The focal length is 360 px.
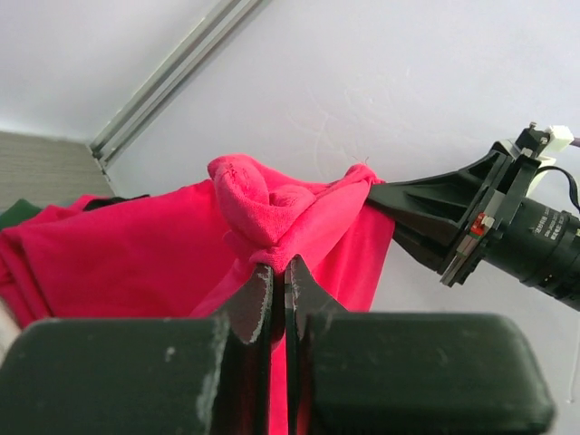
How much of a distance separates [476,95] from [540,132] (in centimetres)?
9.6

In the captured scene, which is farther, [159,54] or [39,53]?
[159,54]

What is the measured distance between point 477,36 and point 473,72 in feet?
0.119

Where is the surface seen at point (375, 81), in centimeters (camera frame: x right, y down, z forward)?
(9.8, -16.0, 40.8)

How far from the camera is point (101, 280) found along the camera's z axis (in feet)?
0.726

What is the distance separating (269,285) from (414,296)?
1.132 ft

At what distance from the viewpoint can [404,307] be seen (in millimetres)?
414

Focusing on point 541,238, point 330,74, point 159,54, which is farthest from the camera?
point 159,54

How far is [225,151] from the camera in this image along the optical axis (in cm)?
48.1

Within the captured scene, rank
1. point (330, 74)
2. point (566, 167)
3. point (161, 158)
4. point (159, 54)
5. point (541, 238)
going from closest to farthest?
point (541, 238), point (566, 167), point (330, 74), point (159, 54), point (161, 158)

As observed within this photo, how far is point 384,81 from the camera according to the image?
405 mm

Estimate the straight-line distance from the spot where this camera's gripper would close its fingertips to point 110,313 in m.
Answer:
0.132

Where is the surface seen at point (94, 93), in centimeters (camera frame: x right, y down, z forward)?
(-24.7, -15.8, 44.4)

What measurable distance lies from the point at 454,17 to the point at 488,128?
124 mm

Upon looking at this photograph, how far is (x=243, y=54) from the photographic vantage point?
46.1cm

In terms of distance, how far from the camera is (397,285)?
415mm

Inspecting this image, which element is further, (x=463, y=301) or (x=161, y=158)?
(x=161, y=158)

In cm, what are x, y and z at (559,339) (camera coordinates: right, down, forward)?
(27.9, 12.5, 36.6)

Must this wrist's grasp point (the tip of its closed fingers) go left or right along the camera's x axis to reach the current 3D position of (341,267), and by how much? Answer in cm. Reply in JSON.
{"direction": "right", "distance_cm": 3.8}

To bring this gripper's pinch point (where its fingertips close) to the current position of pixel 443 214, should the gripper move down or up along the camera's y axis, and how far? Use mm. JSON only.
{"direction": "up", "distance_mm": 22}

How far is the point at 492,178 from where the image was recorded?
0.262 meters

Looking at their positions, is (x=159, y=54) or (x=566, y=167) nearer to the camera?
(x=566, y=167)

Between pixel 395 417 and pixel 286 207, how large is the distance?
0.386ft

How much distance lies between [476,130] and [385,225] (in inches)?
7.58

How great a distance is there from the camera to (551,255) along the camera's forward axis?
0.232 m

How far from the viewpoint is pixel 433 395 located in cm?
2.9

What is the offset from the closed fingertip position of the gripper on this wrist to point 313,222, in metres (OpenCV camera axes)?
(0.013, -0.017, 0.011)
